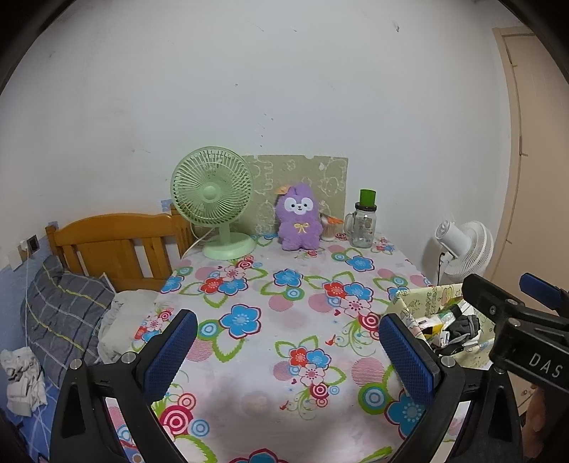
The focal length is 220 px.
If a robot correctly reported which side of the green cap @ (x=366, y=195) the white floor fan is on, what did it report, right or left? right
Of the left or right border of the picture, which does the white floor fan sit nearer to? right
